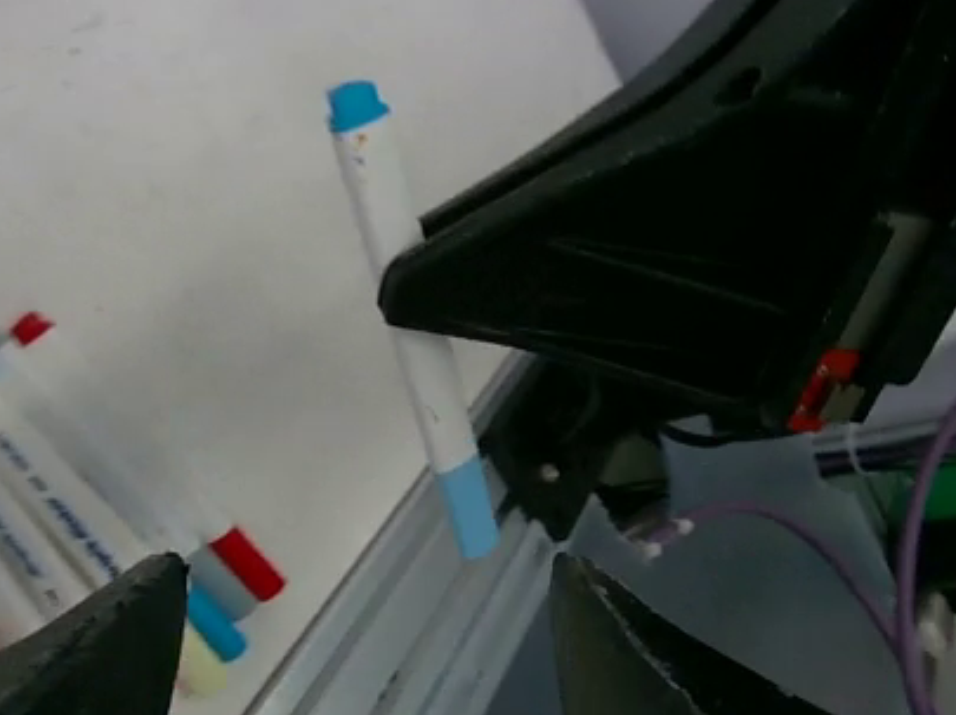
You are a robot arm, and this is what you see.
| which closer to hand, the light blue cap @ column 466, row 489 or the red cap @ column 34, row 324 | The light blue cap. |
